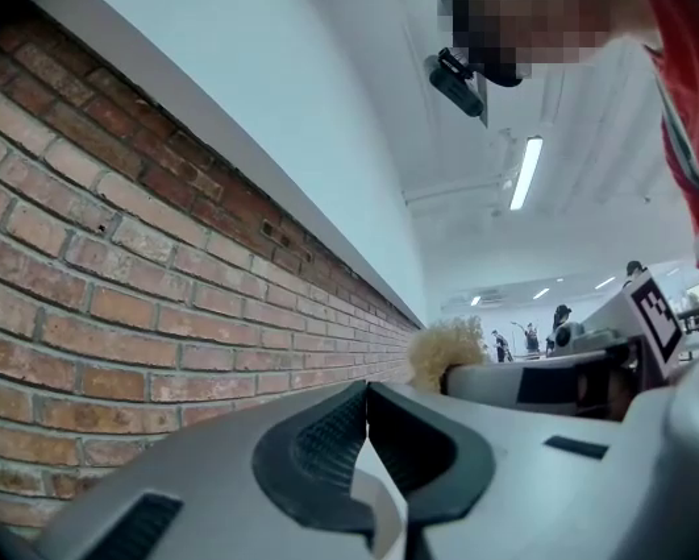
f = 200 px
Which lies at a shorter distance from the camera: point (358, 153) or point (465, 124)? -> point (358, 153)
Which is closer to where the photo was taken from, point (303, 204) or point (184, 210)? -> point (184, 210)
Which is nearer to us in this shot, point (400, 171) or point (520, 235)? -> point (400, 171)
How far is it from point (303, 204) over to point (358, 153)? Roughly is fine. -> about 0.6 m
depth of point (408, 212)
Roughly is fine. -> about 2.5 m
